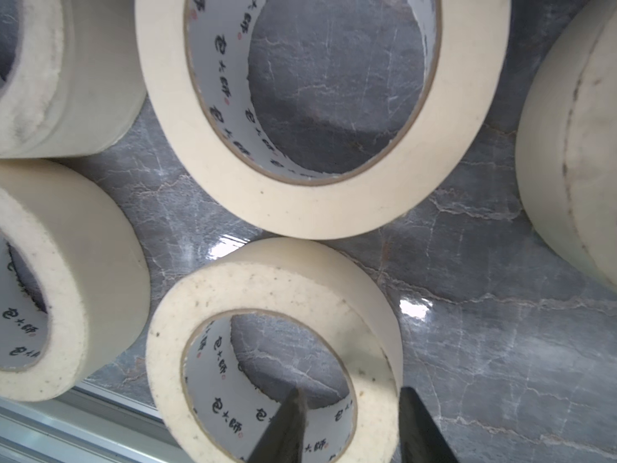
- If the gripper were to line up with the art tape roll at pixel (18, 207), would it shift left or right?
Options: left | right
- left
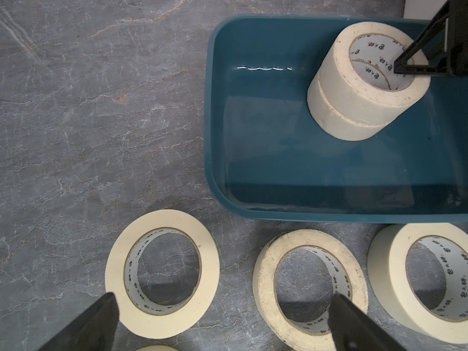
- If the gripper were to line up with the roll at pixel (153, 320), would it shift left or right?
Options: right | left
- left
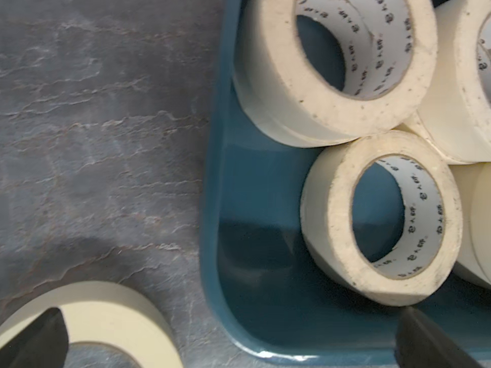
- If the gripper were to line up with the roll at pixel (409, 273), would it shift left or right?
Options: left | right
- right
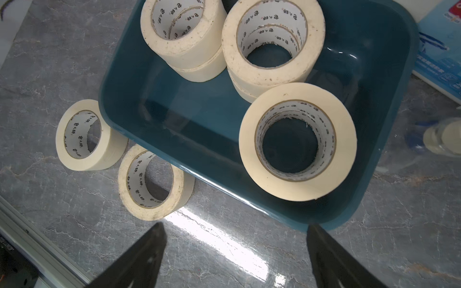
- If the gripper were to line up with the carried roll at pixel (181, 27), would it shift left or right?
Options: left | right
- left
